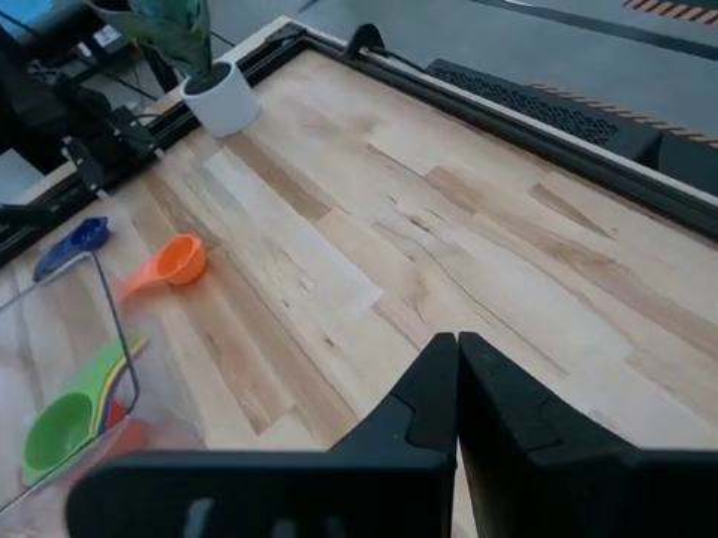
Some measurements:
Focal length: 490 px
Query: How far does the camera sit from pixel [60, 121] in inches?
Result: 28.7 in or so.
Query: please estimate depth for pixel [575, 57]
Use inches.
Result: Approximately 85.4 in.
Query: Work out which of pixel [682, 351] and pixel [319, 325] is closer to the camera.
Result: That's pixel [682, 351].
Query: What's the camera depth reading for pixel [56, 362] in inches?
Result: 24.3 in or so.
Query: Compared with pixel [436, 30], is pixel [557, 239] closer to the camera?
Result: yes
